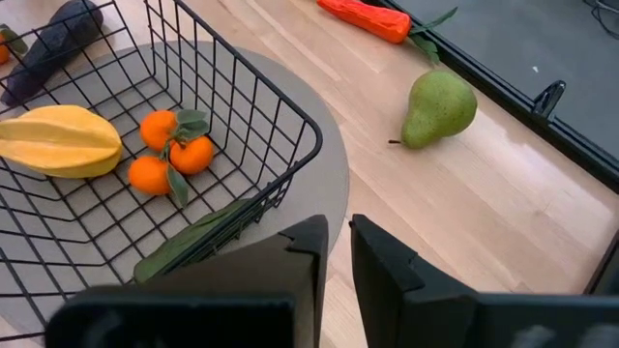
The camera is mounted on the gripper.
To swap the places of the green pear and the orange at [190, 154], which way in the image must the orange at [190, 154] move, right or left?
right
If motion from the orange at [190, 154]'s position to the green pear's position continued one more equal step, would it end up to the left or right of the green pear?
right
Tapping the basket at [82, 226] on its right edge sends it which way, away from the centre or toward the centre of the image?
away from the centre
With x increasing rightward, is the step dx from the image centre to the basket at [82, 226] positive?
no
